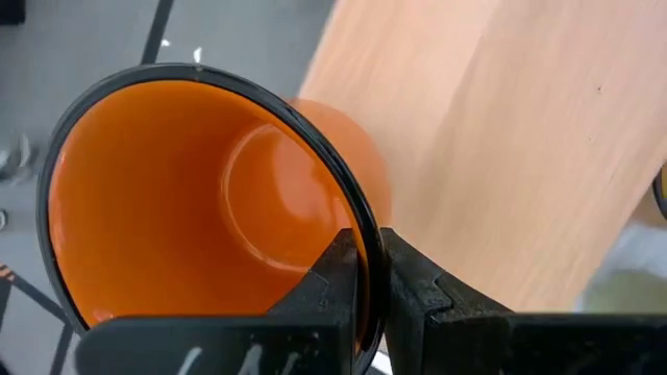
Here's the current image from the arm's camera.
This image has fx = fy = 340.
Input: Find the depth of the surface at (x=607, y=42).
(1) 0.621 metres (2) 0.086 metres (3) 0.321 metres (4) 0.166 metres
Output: (4)
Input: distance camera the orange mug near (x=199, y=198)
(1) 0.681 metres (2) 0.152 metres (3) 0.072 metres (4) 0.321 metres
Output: (2)
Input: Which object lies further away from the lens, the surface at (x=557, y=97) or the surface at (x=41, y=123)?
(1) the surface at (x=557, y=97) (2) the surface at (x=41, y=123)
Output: (2)
